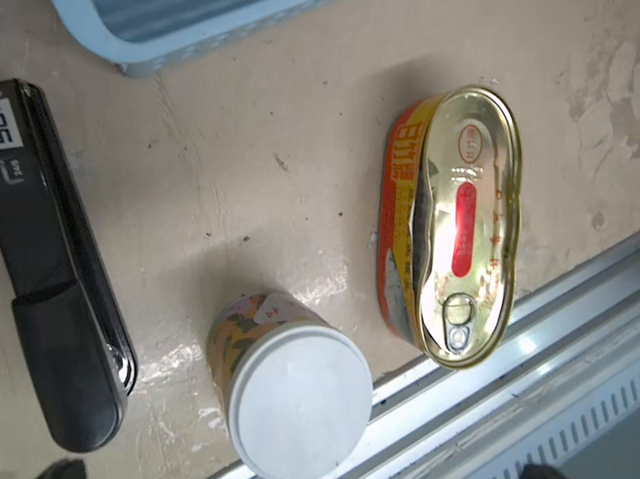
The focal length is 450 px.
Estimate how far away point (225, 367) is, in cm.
20.2
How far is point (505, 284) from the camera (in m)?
0.264
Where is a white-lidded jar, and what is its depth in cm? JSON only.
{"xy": [293, 374], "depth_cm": 18.8}
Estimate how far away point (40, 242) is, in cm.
17.9
